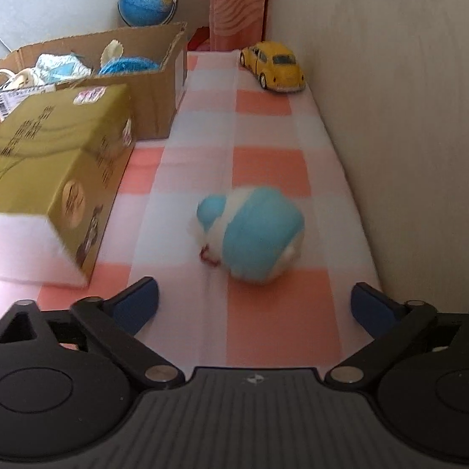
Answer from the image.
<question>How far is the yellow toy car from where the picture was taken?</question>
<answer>31.4 centimeters.</answer>
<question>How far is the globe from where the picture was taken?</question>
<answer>80.9 centimeters.</answer>
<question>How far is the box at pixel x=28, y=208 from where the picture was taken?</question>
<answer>11.2 centimeters.</answer>
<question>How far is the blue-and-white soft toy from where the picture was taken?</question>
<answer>14.1 centimeters.</answer>
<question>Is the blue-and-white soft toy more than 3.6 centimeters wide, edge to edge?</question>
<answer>Yep</answer>
